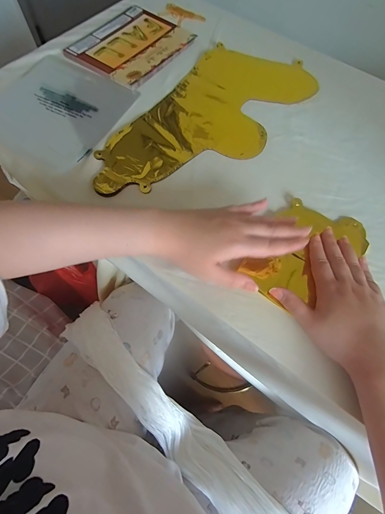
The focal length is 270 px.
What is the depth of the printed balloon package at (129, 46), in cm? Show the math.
Edge pixels: (63, 51), (196, 36)
Actual span ≈ 26.0 cm
Apparent span = √((196 − 63)² + (51 − 36)²) = 134 px
Distance = focal length × actual span / apparent span = 270 × 26.0 / 134 = 52.4 cm
